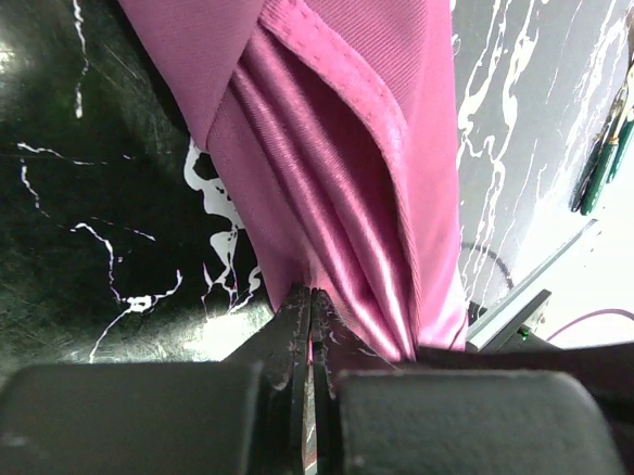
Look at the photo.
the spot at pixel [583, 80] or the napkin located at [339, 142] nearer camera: napkin located at [339, 142]
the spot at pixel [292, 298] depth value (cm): 12.8
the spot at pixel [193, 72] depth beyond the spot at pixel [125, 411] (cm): 5.8
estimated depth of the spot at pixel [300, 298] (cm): 12.8
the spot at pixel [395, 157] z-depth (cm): 12.2
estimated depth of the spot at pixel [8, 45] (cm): 7.1
